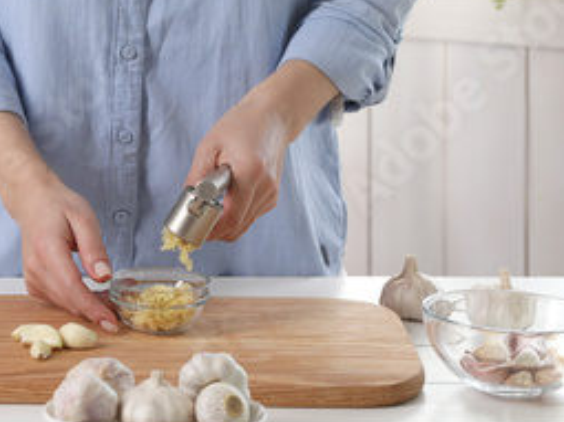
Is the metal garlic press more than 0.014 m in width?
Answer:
Yes.
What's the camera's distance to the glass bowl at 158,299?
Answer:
1.67 m.
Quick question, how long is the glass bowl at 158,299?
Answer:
0.07 m.
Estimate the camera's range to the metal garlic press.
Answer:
1.66 m.
